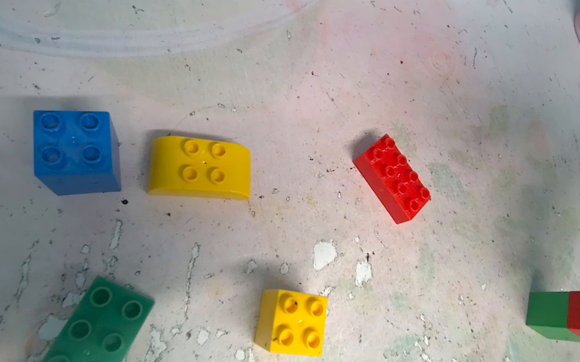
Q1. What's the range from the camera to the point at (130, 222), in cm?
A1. 21.9cm

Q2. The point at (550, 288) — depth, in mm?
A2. 313mm

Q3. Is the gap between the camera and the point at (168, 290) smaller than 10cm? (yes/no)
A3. no

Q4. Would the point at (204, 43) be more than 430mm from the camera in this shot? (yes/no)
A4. no

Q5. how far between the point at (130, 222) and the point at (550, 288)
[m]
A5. 0.383m

